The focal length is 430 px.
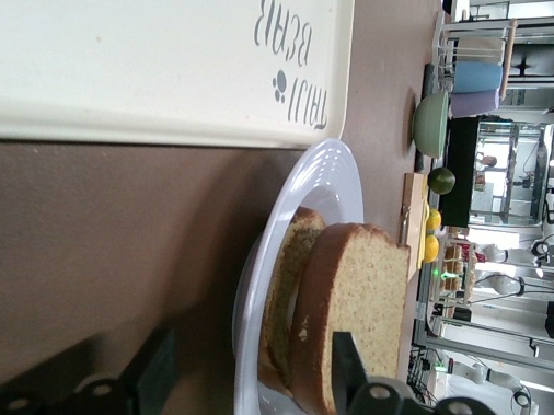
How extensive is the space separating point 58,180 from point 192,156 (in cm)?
6.8

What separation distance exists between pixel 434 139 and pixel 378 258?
62.7 centimetres

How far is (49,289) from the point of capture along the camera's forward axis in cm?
12.9

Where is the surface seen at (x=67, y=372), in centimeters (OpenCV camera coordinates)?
(-6.8, 5.4, 13.8)

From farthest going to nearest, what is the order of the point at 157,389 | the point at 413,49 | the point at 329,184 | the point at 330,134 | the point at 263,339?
the point at 413,49, the point at 330,134, the point at 329,184, the point at 263,339, the point at 157,389

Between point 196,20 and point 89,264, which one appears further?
point 196,20

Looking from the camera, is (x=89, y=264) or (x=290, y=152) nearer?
(x=89, y=264)

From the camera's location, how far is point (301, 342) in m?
0.20

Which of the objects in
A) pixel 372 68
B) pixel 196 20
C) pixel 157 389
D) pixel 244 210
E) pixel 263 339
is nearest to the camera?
pixel 157 389

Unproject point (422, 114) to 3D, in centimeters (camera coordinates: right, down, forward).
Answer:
(28.1, -18.0, 81.6)

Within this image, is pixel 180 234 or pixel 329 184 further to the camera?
pixel 329 184

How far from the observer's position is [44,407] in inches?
4.26

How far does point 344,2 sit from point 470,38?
85.5 cm

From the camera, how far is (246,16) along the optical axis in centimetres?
21.4

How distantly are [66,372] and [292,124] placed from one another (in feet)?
0.66

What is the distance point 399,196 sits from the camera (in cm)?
78.1

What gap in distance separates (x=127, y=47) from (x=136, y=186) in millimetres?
49

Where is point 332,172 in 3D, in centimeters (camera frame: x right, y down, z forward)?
(3.6, -2.3, 27.9)

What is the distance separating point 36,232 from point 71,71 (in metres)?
0.05

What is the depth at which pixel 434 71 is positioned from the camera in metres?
1.02

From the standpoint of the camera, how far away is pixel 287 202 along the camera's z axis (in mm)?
205

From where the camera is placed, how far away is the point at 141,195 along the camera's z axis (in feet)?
0.53

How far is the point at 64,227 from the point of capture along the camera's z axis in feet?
0.43
